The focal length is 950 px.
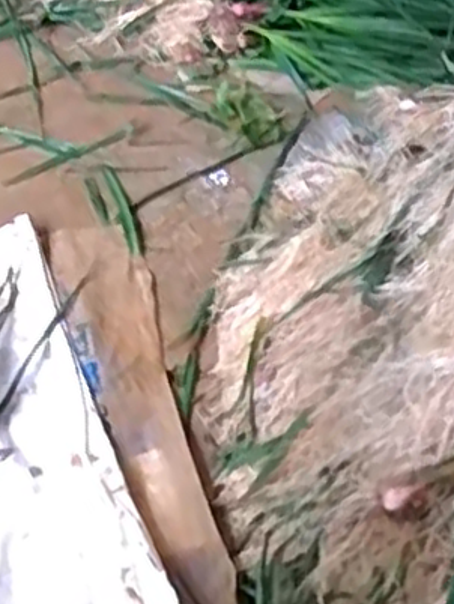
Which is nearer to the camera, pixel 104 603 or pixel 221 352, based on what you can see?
pixel 104 603

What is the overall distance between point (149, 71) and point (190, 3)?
11.3 centimetres

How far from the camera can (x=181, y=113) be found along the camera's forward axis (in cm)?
120.1

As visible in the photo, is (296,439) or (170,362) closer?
(296,439)

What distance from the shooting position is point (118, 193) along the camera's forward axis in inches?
43.97

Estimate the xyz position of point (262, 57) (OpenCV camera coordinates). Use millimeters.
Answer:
(46, -319, 1211)

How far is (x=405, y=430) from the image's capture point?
22.46 inches

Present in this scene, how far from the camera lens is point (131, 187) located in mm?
1133

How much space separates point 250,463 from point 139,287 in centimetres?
24.8

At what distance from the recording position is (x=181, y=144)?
1173mm

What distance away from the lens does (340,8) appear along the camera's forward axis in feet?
3.996

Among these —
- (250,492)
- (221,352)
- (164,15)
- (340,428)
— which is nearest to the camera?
(340,428)

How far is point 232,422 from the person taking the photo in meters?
0.916

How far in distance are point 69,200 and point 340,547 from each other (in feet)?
2.072

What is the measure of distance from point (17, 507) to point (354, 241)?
37.2 centimetres

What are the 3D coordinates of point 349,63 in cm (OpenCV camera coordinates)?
(16.3, -31.5, 122.4)

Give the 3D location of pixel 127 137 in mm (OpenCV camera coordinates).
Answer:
(-124, -203, 1163)

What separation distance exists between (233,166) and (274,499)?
0.467 m

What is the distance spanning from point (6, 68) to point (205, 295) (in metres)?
0.428

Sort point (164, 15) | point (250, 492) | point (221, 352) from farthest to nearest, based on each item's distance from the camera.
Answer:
point (164, 15) → point (221, 352) → point (250, 492)

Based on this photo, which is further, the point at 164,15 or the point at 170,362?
the point at 164,15

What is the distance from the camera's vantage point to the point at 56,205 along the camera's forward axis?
3.549 feet

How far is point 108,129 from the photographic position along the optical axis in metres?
1.179
